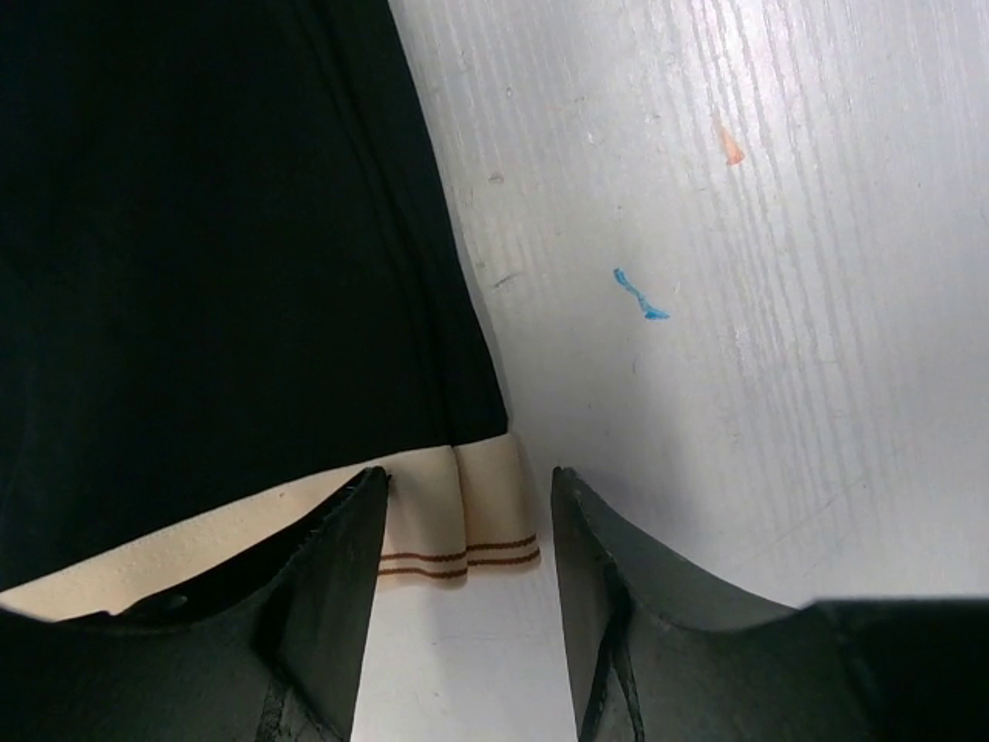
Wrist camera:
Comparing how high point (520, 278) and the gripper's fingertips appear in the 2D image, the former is higher.
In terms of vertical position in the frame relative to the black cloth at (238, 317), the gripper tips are further down.
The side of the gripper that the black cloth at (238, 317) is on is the left.
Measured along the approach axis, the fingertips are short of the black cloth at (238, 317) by 3.6 cm.
